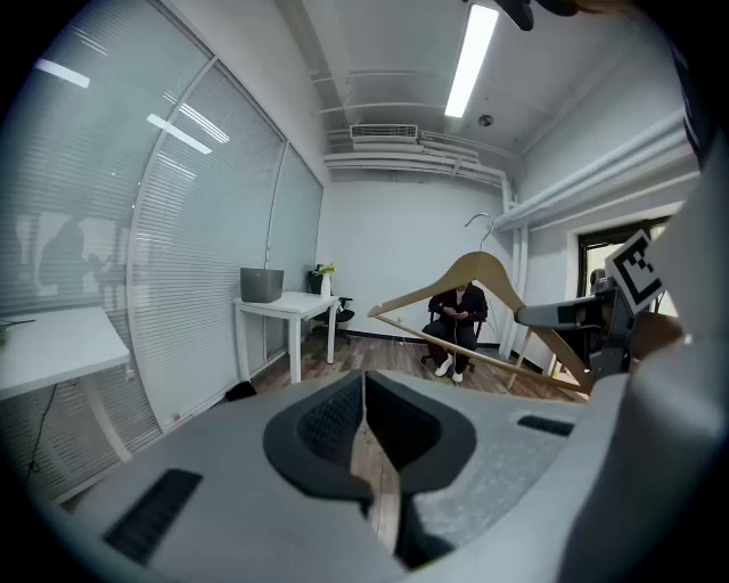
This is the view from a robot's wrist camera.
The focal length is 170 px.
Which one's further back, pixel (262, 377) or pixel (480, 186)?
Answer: That's pixel (480, 186).
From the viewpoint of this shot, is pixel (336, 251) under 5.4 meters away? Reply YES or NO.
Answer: YES.
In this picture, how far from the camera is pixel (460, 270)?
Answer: Roughly 0.25 meters from the viewpoint.
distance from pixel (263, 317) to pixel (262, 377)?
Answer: I'd say 0.58 meters.
